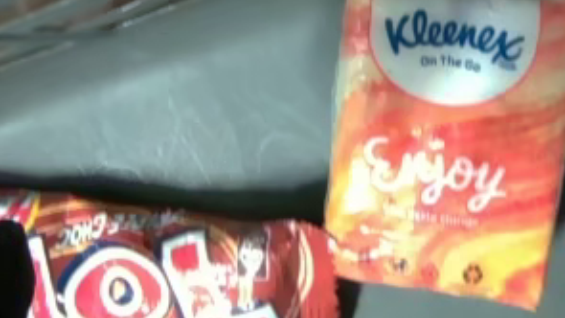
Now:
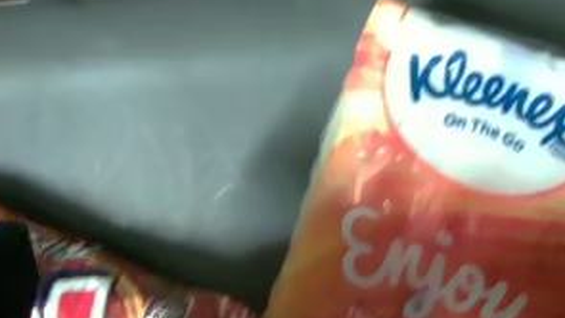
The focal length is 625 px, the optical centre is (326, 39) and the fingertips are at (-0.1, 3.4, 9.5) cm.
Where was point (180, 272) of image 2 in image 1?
[254, 211]
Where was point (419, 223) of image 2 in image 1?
[418, 138]
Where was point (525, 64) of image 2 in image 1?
[469, 8]
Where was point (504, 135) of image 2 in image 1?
[465, 62]
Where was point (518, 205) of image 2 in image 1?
[484, 109]
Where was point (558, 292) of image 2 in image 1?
[524, 159]
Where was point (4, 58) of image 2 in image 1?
[58, 88]
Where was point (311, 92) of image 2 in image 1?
[313, 55]
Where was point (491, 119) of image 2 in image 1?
[453, 53]
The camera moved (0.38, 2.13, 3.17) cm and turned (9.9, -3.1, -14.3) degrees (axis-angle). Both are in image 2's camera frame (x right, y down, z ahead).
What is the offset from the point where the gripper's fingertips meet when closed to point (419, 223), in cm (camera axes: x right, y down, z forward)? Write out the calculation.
Match in image 1: (418, 138)
Lens distortion: small
With the camera's turn undone = (418, 138) rotated by (-9.9, 3.1, 14.3) degrees = (415, 279)
Shift in y = 279 - 223 = 56 px
Pixels from centre = 279 - 39 = 240 px
Depth = (focal length · move down - pixels from centre · move ahead) / shift = (625 · 2.13 - 240 · 3.17) / 56 = (1331.25 - 760.8) / 56 = 570.45 / 56 = 10.2 cm
Right of the camera = (x - centre x) · depth / focal length = (419 - 326) · 10.2 / 625 = 1.5 cm
Down from the camera = (y - centre y) · depth / focal length = (223 - 39) · 10.2 / 625 = 3.0 cm
From the fingertips = (right, down, depth) - fingertips = (1.5, 3.0, 10.2) - (-0.1, 3.4, 9.5) = (1.6, -0.4, 0.7) cm
Would the fingertips close on that exact spot? maybe
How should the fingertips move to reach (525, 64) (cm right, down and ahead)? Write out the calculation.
Match in image 1: (469, 8)
Lens distortion: small
With the camera's turn undone = (469, 8) rotated by (-9.9, 3.1, 14.3) degrees = (496, 157)
Shift in y = 157 - 64 = 93 px
Pixels from centre = 157 - 39 = 118 px
Depth = (focal length · move down - pixels from centre · move ahead) / shift = (625 · 2.13 - 118 · 3.17) / 93 = (1331.25 - 374.06) / 93 = 957.19 / 93 = 10.3 cm
Right of the camera = (x - centre x) · depth / focal length = (525 - 326) · 10.3 / 625 = 3.3 cm
Down from the camera = (y - centre y) · depth / focal length = (64 - 39) · 10.3 / 625 = 0.4 cm
From the fingertips = (right, down, depth) - fingertips = (3.3, 0.4, 10.3) - (-0.1, 3.4, 9.5) = (3.4, -3.0, 0.8) cm
Would the fingertips close on that exact spot? no
